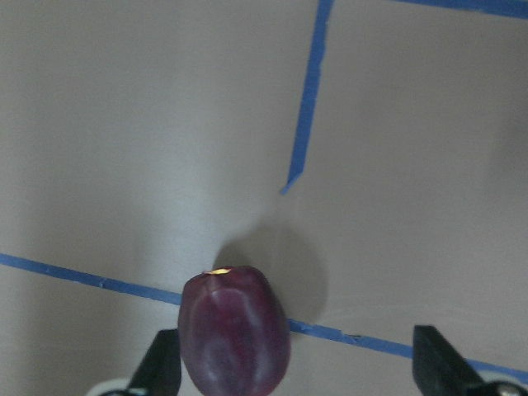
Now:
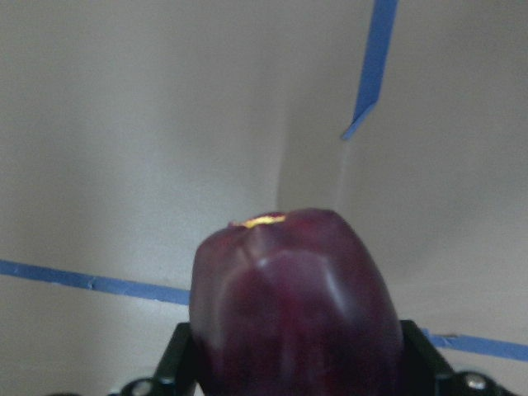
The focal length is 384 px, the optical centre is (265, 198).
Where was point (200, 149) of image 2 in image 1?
[185, 194]
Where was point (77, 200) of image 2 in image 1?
[97, 223]
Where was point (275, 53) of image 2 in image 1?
[238, 134]
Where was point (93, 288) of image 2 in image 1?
[103, 287]
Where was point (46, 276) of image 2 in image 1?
[70, 277]
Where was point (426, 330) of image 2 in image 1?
[339, 331]
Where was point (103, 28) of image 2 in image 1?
[125, 110]
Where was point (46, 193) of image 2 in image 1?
[76, 217]
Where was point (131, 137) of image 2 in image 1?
[139, 182]
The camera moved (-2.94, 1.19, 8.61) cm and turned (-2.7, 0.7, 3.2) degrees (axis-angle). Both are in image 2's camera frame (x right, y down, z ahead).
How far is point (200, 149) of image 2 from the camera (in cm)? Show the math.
Match in image 1: (185, 194)
Lens distortion: small
Corrected for the turn = (185, 194) rotated by (2.7, -0.7, -3.2) degrees = (179, 180)
Parallax in y = 180 - 149 = 31 px
Pixels from centre = 180 - 198 = -18 px
Depth = (focal length * move down - pixels from centre * move ahead) / parallax = (384 * 1.19 - (-18) * 8.61) / 31 = (456.96 - (-154.98)) / 31 = 611.94 / 31 = 19.7 cm
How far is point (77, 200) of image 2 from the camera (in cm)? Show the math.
Match in image 1: (97, 223)
Lens distortion: small
Corrected for the turn = (97, 223) rotated by (2.7, -0.7, -3.2) degrees = (93, 214)
Parallax in x = 93 - 77 = 16 px
Pixels from centre = 93 - 265 = -172 px
Depth = (focal length * move right - pixels from centre * move ahead) / parallax = (384 * (-2.94) - (-172) * 8.61) / 16 = (-1128.96 - (-1480.92)) / 16 = 351.96 / 16 = 22.0 cm
